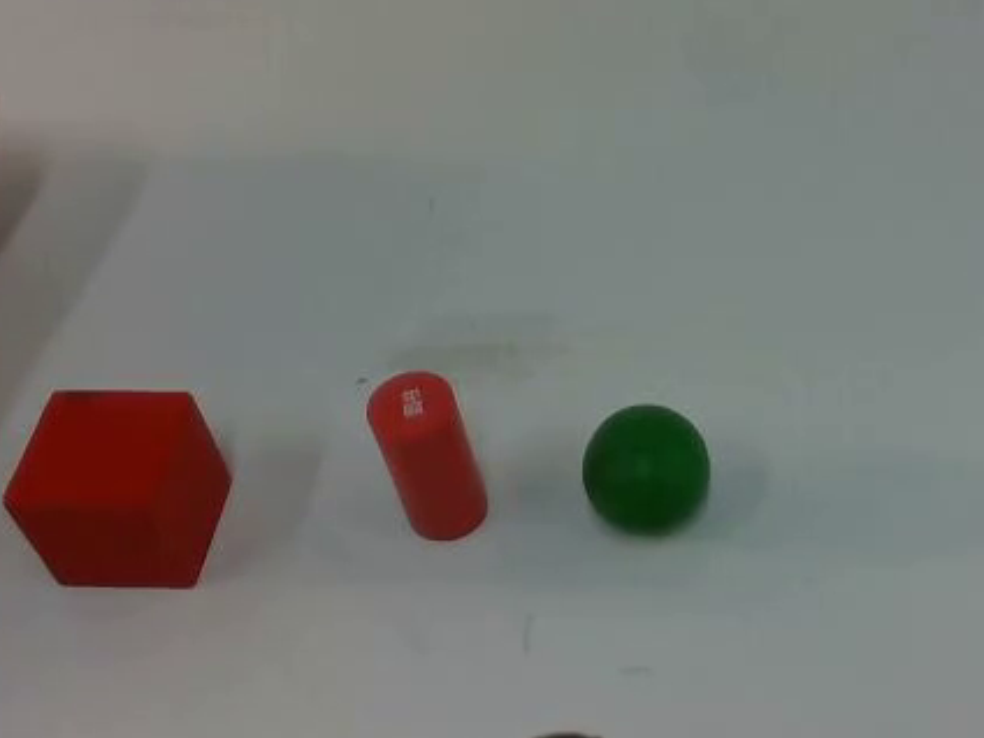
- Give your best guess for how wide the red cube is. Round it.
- 7 cm
